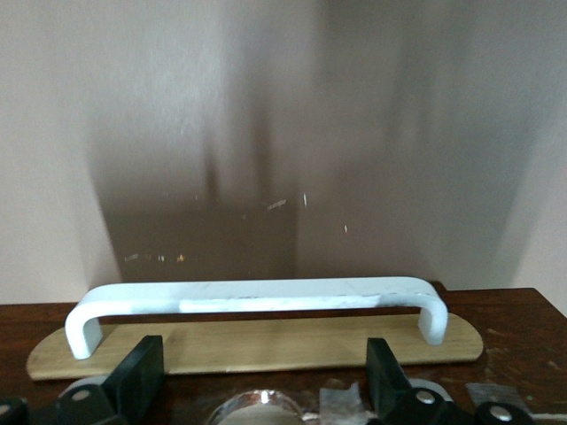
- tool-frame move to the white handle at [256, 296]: left by 5 mm, up by 21 mm and forward by 10 mm
